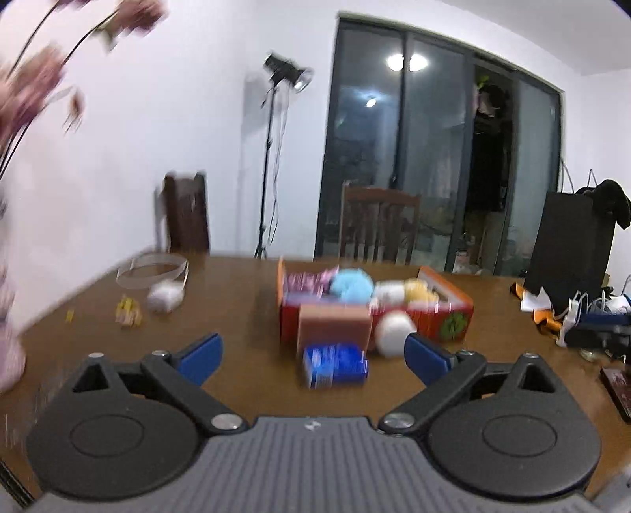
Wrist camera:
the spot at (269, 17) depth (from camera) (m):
1.64
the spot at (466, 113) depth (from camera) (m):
1.99
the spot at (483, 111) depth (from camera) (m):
2.57
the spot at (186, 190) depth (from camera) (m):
1.00
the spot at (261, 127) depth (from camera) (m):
1.90
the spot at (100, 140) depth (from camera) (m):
0.51
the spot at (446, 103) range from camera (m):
1.99
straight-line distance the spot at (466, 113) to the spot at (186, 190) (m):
2.23
